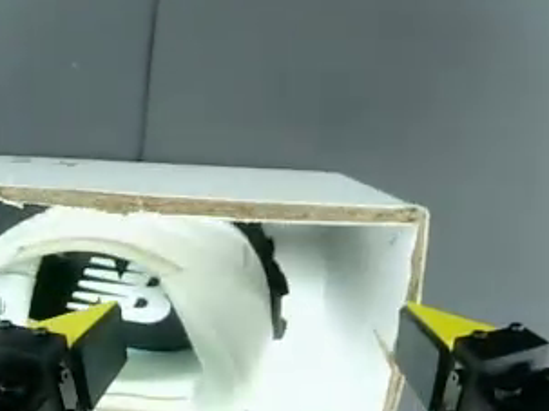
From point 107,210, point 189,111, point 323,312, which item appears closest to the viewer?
point 107,210

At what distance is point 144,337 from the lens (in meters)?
0.167

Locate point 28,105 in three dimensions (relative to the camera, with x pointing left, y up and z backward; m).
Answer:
(0.147, 0.056, -0.188)

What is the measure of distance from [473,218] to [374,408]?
14.8 cm

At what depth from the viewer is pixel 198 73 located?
194 mm

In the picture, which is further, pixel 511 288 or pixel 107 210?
pixel 511 288

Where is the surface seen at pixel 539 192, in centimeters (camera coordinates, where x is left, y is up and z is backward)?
(-18.9, 0.4, -22.6)

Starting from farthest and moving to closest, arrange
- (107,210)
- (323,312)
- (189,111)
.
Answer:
(323,312) → (189,111) → (107,210)

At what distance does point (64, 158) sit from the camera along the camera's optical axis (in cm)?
19.6

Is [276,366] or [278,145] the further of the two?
[276,366]

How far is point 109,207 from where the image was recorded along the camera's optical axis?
0.339ft

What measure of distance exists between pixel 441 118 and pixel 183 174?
153 millimetres

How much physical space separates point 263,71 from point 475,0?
5.92 inches

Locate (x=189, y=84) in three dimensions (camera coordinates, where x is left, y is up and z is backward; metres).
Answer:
(0.046, 0.065, -0.195)

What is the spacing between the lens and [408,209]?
11.1cm

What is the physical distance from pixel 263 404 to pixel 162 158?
0.171m

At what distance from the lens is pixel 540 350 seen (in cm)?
6.9

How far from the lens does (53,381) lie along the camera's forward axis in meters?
0.068

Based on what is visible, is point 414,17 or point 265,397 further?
point 265,397

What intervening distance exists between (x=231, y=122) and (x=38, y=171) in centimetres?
10.3

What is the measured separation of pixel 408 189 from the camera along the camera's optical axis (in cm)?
21.6

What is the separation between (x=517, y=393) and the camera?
0.199 feet

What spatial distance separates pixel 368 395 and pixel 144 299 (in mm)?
107
